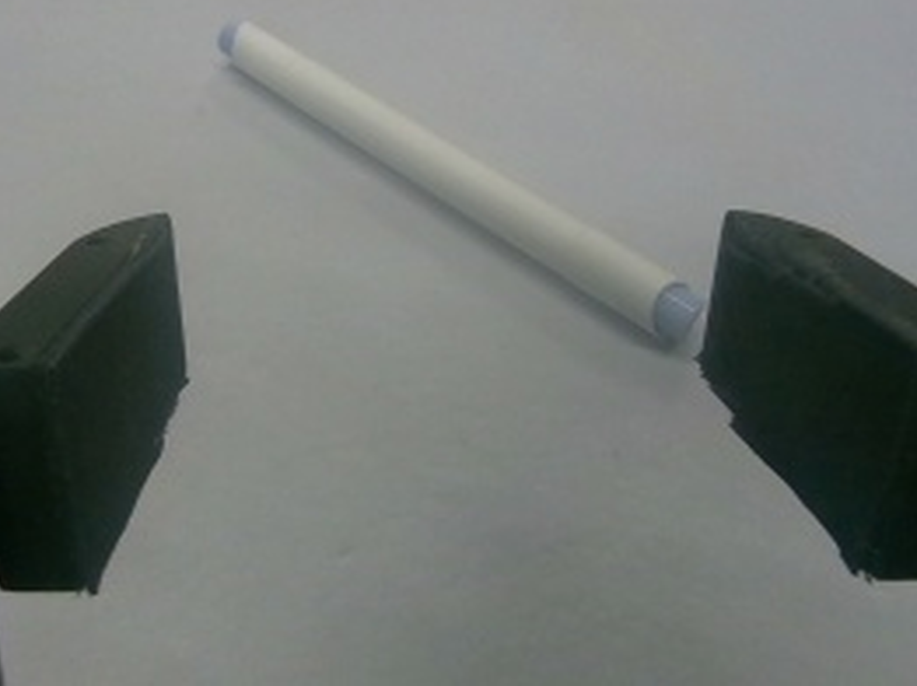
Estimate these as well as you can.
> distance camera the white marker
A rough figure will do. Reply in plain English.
Roughly 18 cm from the viewpoint.
